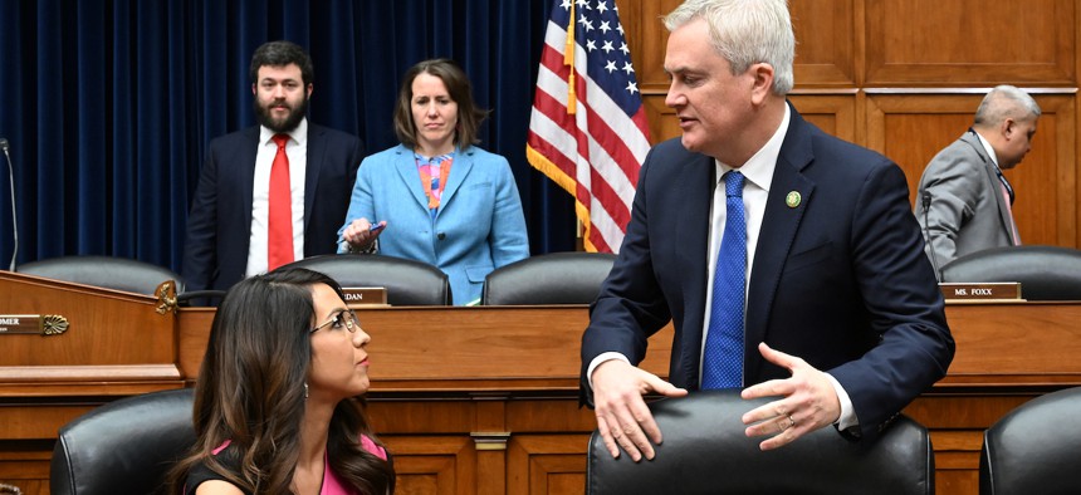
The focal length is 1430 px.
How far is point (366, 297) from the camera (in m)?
3.902
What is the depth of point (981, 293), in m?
3.957
